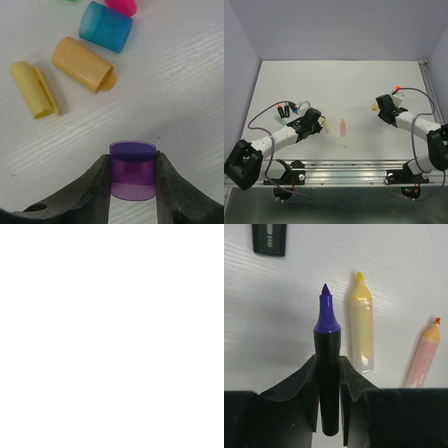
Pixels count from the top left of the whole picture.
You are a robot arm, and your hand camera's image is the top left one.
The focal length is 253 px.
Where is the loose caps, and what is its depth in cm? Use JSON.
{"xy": [81, 64], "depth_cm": 17.1}
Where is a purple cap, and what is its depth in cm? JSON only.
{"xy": [132, 154], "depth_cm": 13.2}
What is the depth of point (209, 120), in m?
0.184
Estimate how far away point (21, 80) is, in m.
0.173
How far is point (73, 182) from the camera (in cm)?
9.9
